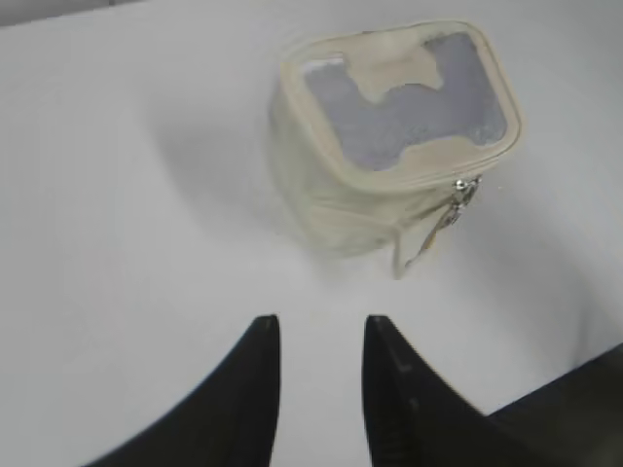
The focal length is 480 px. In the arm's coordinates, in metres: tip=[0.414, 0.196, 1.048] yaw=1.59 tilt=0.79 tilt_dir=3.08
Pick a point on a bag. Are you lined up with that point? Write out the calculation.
Bag: pixel (392, 121)
Where the gripper would land, going straight down: (284, 410)
Gap right in the picture ≈ 0.072 m
Gap up in the picture ≈ 0.196 m
Picture right, in the arm's axes = (cos(yaw), sin(yaw)) = (cos(1.59), sin(1.59)) = (-0.019, 1.000)
Picture up, in the arm's axes = (-sin(yaw), cos(yaw)) = (-1.000, -0.019)
Move = gap right × picture right + gap up × picture up = 0.072 × (-0.019, 1.000) + 0.196 × (-1.000, -0.019) = (-0.197, 0.068) m
Goal = tip + move = (0.414, 0.196) + (-0.197, 0.068) = (0.217, 0.264) m
Distance to move = √((-0.197)² + 0.068²) = 0.208 m
Lined up (within 0.02 m)? 0.208 ≥ 0.02, so no
